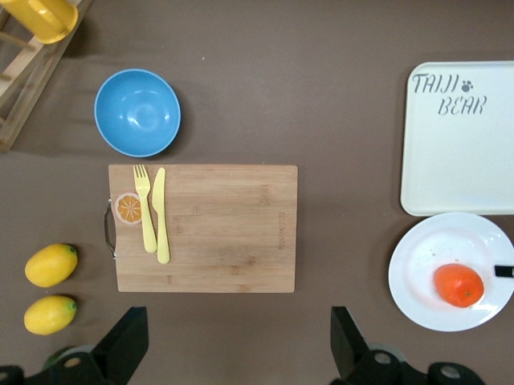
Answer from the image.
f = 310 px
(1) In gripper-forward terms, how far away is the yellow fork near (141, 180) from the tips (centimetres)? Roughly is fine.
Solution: 38 centimetres.
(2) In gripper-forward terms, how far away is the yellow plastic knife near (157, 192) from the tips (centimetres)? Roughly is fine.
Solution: 38 centimetres.
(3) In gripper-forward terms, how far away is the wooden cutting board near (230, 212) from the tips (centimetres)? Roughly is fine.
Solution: 39 centimetres.
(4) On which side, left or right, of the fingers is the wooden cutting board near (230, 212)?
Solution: Left.
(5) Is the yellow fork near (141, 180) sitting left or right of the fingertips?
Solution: Left.
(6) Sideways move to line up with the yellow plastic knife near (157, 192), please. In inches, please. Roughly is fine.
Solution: 7 inches to the left.
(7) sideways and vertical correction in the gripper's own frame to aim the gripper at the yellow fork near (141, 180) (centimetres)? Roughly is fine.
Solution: 19 centimetres to the left, 6 centimetres up.
